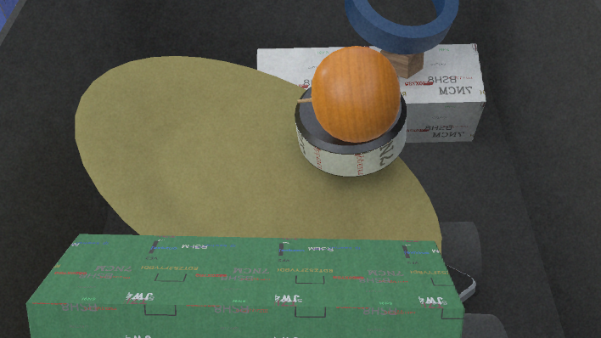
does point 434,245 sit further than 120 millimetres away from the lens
Yes
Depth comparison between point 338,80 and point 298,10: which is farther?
Point 298,10
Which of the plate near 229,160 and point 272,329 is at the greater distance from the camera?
The plate near 229,160
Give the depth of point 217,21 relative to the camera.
About 697 millimetres
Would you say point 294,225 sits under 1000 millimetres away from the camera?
Yes
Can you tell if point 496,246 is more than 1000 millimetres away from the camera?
No
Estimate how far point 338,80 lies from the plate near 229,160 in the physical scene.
About 98 millimetres
